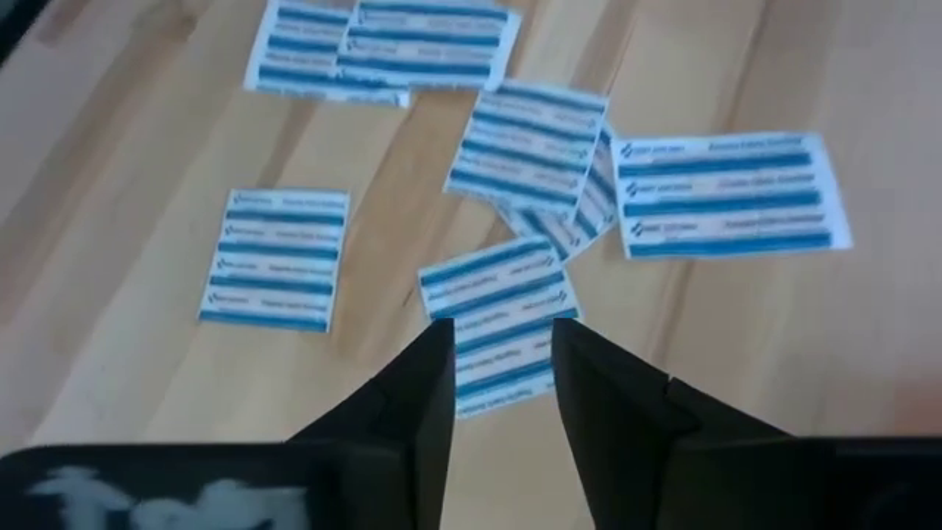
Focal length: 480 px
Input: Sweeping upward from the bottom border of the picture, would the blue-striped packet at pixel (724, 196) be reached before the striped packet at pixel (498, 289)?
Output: no
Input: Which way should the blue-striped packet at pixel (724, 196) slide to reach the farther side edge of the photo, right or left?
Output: left
